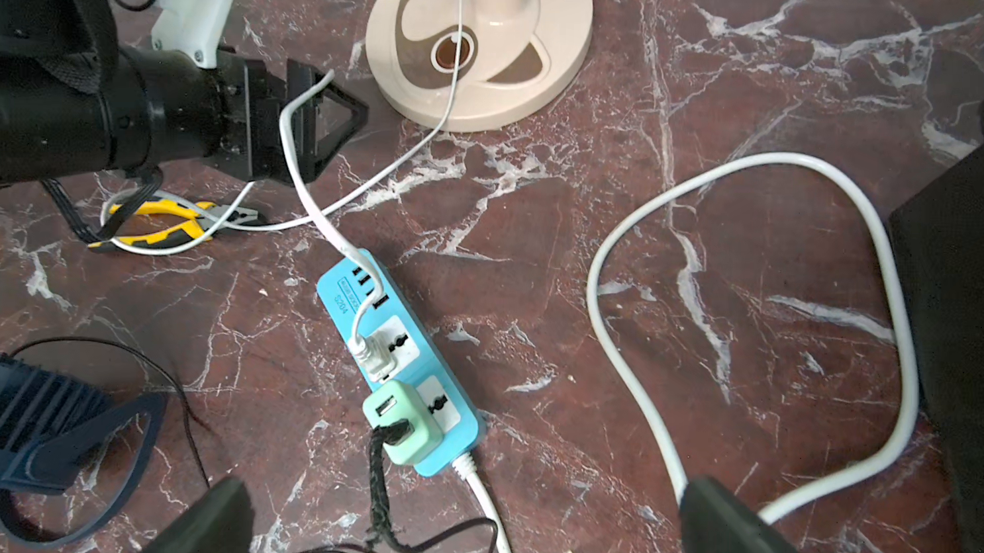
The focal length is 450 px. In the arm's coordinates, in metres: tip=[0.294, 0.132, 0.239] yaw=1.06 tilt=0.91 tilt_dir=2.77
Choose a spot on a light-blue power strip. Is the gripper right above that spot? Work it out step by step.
Light-blue power strip: at (340, 288)
Spot straight below the gripper: (524, 478)
Error right in the image ≈ -0.131 m
Error up in the image ≈ 0.120 m
Image right, in the arm's axes = (cos(yaw), sin(yaw)) = (cos(1.06), sin(1.06)) = (0.489, 0.872)
Image up, in the arm's axes = (-sin(yaw), cos(yaw)) = (-0.872, 0.489)
Move = error right · image right + error up · image up = -0.131 · (0.489, 0.872) + 0.120 · (-0.872, 0.489) = (-0.169, -0.056) m
Target = tip + move = (0.294, 0.132) + (-0.169, -0.056) = (0.125, 0.076) m
Length of the move = √((-0.169)² + (-0.056)²) = 0.178 m
Lined up (within 0.02 m)? 0.178 ≥ 0.02, so no
